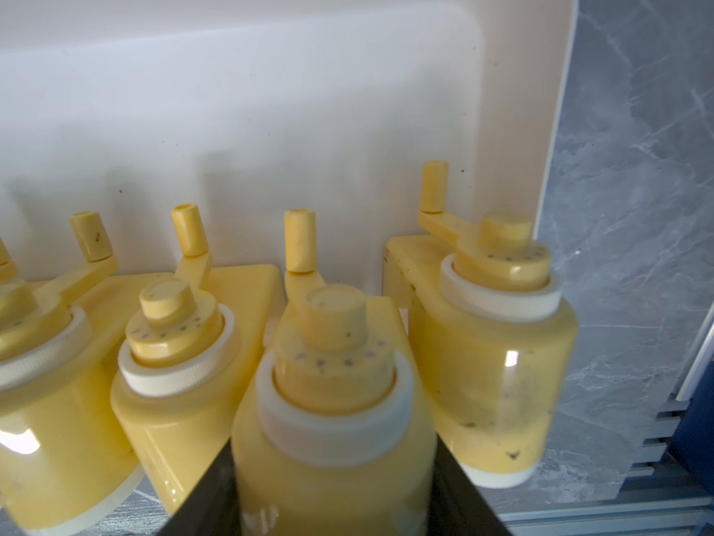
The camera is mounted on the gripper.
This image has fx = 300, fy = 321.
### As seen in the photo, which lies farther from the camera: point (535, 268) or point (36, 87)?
point (36, 87)

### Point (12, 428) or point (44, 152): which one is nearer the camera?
point (12, 428)

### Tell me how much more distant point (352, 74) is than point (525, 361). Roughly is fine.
4 centimetres

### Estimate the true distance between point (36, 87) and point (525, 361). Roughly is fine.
21 centimetres

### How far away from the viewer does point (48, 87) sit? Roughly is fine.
12 centimetres

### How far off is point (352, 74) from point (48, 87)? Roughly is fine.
13 centimetres

